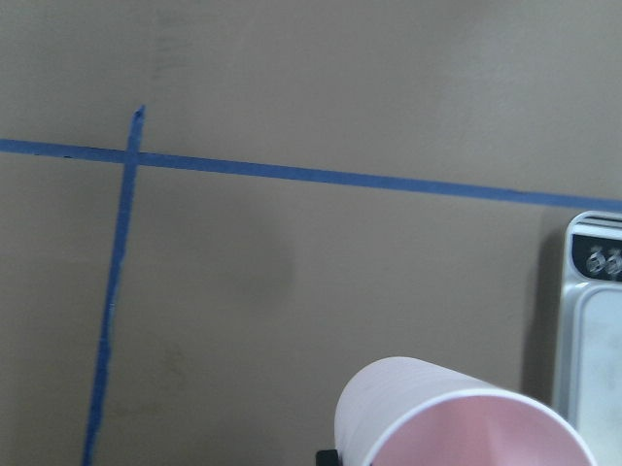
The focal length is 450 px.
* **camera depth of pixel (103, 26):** 35.0 cm
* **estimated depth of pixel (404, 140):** 35.7 cm
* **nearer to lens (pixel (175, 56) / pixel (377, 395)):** pixel (377, 395)
